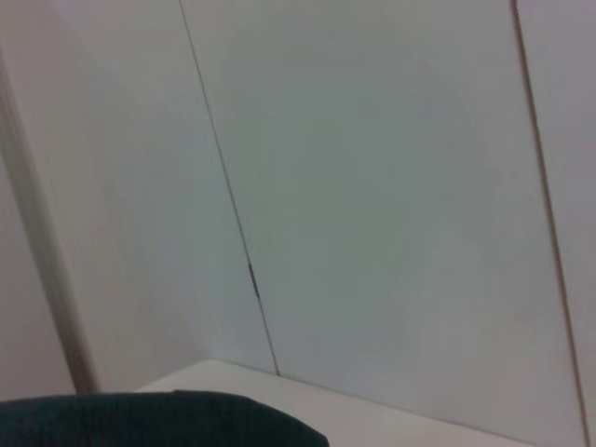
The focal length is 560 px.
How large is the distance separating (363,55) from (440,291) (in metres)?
0.19

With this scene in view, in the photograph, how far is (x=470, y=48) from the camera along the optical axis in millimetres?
366

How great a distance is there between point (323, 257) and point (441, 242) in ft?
0.44

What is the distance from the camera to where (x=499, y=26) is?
348 millimetres

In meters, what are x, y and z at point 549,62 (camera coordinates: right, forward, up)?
(0.143, 0.331, 0.094)

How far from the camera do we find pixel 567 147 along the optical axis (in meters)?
0.34

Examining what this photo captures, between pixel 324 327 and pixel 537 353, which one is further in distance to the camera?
pixel 324 327

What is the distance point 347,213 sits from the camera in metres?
0.49

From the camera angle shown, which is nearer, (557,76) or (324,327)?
(557,76)

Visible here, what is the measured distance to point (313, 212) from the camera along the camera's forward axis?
1.709 ft

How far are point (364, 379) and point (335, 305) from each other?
0.07m

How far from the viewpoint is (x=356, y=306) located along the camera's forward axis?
1.688ft

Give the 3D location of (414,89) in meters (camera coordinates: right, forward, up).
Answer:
(0.079, 0.405, 0.097)

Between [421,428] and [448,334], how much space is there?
87mm

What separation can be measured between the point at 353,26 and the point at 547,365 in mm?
279

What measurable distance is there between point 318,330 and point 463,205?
0.22 m

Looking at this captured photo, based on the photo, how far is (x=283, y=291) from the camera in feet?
1.93

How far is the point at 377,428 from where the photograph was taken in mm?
486

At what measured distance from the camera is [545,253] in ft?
1.20

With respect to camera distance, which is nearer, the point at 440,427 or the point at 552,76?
the point at 552,76

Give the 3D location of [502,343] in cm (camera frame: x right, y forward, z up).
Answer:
(14.2, 40.8, -8.5)
